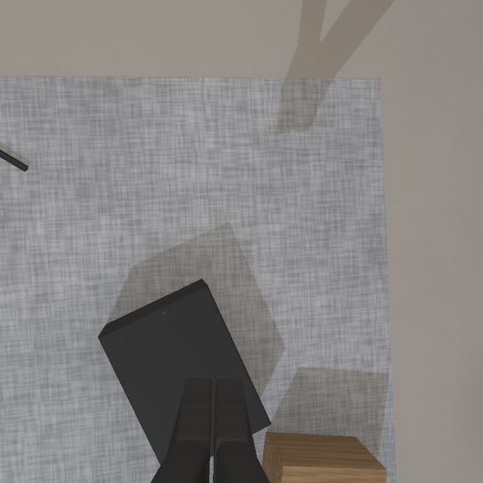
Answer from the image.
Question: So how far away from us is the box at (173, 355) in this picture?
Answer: I'd say 7.2 inches.

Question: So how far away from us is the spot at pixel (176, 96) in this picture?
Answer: I'd say 8.2 inches.

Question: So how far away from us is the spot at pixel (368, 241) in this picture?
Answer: I'd say 8.9 inches.

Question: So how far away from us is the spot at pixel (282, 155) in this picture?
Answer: I'd say 8.6 inches.

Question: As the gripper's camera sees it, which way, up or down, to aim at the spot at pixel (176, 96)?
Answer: In the picture, up.

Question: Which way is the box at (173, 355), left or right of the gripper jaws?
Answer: The box at (173, 355)? left.

